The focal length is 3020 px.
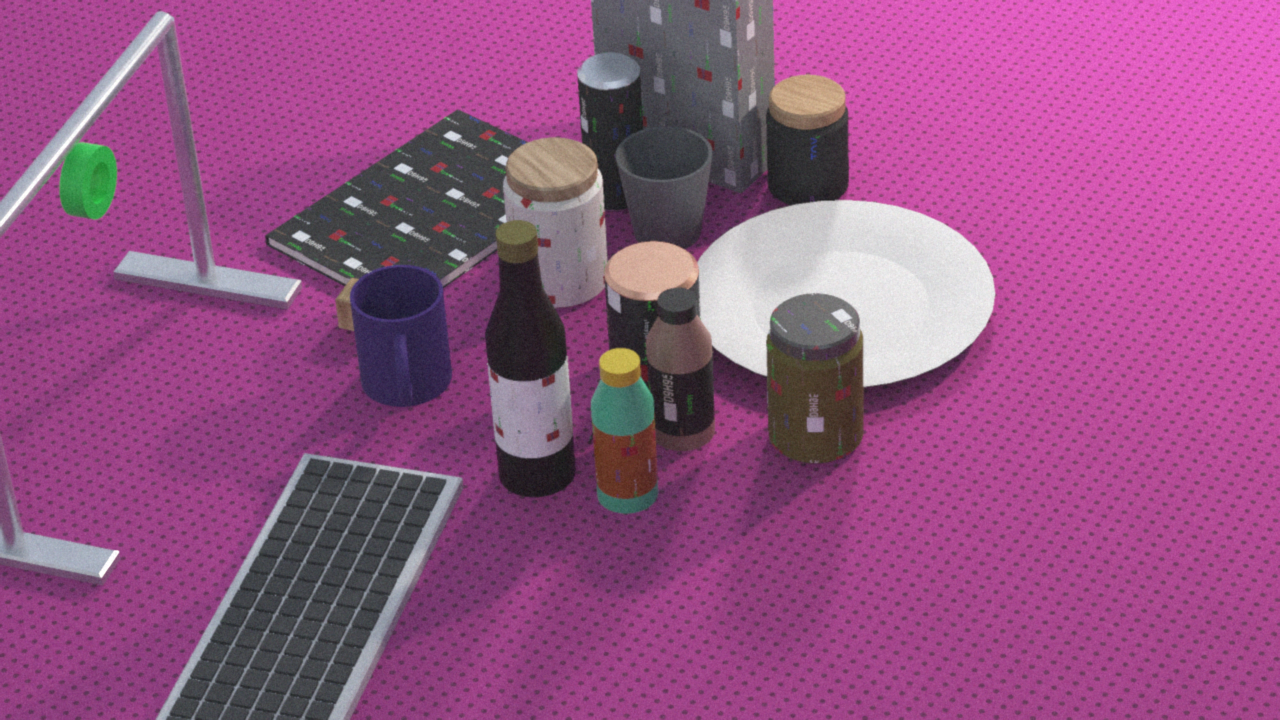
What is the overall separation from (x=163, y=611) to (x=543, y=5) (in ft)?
2.82

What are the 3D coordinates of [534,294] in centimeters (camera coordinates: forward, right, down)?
(221.6, -7.7, -4.8)

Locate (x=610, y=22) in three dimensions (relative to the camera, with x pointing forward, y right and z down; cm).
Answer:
(259.0, -2.5, -29.0)

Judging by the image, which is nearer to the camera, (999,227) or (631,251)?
(631,251)

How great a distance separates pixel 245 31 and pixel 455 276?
0.45 m

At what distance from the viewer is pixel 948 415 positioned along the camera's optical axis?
2.37m

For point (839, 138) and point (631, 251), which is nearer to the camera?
point (631, 251)

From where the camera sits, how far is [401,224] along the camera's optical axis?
2582mm

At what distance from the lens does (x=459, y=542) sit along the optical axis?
89.77 inches

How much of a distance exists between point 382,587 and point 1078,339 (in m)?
0.61

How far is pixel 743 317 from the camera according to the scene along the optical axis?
246.7 cm

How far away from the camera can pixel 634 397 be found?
7.342 feet

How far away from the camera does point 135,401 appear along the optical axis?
2429 mm

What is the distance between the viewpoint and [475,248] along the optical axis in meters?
2.55

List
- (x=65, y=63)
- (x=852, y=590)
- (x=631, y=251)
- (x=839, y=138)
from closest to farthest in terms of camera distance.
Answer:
1. (x=852, y=590)
2. (x=631, y=251)
3. (x=839, y=138)
4. (x=65, y=63)

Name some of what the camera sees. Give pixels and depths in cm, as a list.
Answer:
- plate (857, 261): 252.4 cm
- jar (561, 215): 243.3 cm

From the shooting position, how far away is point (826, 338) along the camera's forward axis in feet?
7.43

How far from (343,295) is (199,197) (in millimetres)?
144
